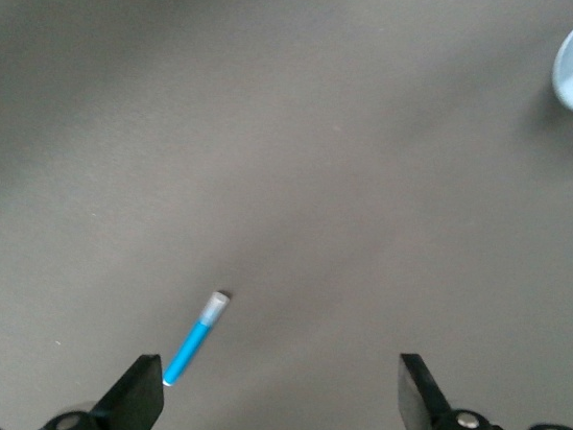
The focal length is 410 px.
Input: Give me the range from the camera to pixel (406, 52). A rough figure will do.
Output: The camera is 33cm from pixel (406, 52).
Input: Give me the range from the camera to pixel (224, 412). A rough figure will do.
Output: The camera is 47cm from pixel (224, 412).
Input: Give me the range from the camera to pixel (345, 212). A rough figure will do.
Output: The camera is 38cm from pixel (345, 212).
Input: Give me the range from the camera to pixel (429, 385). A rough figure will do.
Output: The camera is 12cm from pixel (429, 385).
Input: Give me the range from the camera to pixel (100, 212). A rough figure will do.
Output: The camera is 39cm from pixel (100, 212).
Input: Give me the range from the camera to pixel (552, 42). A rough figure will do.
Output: The camera is 32cm from pixel (552, 42).
